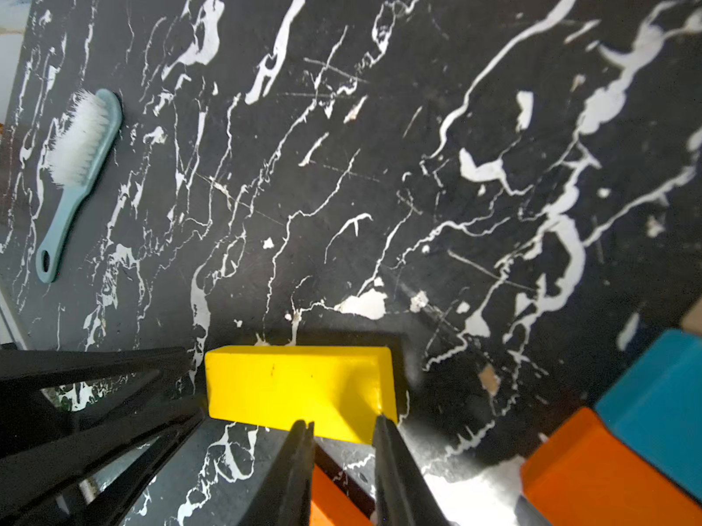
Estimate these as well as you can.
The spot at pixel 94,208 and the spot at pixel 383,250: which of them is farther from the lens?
spot at pixel 94,208
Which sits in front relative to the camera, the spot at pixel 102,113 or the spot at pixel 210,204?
spot at pixel 210,204
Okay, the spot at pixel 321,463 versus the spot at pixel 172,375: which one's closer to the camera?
spot at pixel 321,463
